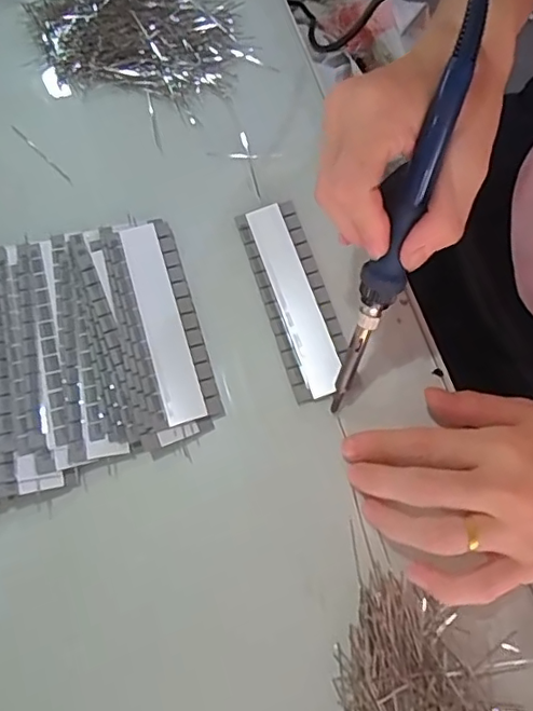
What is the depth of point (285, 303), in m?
0.365
